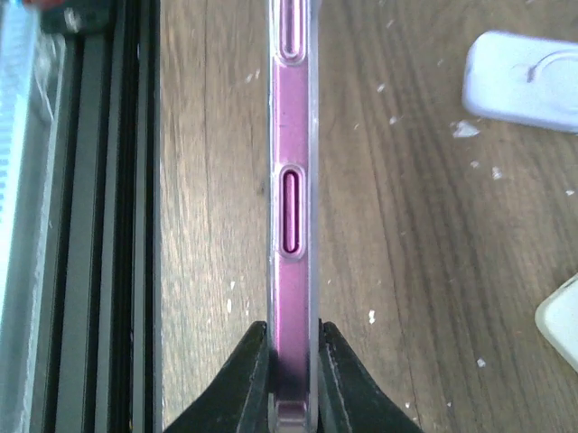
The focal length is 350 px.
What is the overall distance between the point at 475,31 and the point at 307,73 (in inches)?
12.27

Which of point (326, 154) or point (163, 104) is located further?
point (163, 104)

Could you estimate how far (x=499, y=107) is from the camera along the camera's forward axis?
276mm

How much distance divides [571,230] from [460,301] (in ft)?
0.326

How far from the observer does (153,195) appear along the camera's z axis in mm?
299

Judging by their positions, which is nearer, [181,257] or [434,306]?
[434,306]

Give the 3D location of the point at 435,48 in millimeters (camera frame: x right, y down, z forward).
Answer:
(131, -148, 308)

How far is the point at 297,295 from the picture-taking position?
0.078m

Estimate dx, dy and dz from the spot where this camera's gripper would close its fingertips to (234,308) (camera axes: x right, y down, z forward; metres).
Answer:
(-0.041, 0.034, 0.168)

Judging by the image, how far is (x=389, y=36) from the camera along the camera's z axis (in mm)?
315

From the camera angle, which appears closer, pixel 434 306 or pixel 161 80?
pixel 434 306

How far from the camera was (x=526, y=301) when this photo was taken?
24.6 centimetres

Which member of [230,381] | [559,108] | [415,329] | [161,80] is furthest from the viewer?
[161,80]

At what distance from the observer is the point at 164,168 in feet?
0.983

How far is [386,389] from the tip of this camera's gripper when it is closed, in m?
0.179

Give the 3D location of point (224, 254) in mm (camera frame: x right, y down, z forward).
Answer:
(-49, 30, 275)

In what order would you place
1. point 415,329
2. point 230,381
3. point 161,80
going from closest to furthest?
1. point 230,381
2. point 415,329
3. point 161,80

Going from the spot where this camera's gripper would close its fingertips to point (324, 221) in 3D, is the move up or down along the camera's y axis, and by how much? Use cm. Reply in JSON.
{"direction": "up", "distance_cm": 3.1}

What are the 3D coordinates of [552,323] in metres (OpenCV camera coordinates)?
(0.175, 0.071, 0.230)

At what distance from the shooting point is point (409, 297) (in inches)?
9.99

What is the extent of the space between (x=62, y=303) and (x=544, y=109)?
0.409 m

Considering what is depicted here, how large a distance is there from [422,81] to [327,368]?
291mm

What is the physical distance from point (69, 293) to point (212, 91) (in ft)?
0.680

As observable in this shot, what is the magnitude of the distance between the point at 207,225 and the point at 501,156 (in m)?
0.240

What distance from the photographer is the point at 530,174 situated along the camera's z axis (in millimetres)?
270

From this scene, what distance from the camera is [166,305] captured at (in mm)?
267

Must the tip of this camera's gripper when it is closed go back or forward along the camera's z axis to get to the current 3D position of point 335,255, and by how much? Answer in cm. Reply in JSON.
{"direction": "forward", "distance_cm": 17.1}
